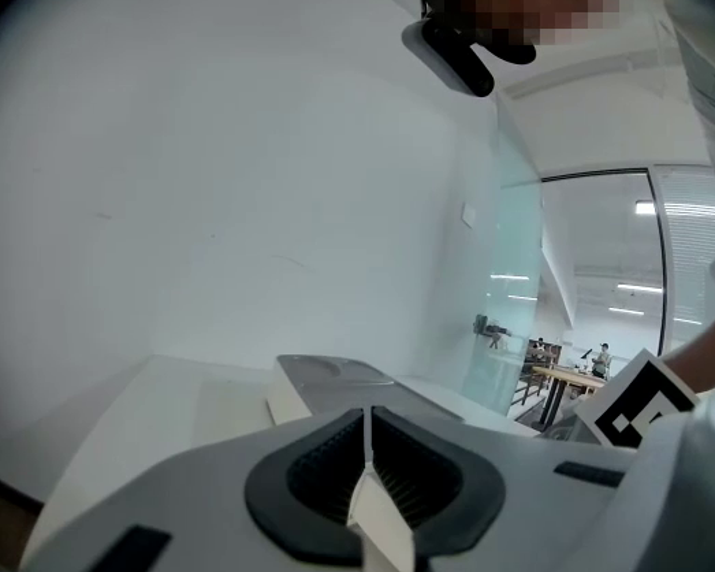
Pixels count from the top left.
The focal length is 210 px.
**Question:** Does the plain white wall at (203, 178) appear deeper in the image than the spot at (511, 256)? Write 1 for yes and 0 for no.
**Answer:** 0

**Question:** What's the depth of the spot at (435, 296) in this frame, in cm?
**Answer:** Estimated at 71.4 cm.

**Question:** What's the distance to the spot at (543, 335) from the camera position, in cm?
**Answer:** Close to 455.8 cm.

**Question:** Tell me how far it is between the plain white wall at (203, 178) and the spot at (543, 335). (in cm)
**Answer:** roughly 722.0 cm

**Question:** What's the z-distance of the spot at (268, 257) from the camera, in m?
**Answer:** 0.438 m or so.

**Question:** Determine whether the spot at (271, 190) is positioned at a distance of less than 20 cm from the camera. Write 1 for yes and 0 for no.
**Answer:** 0

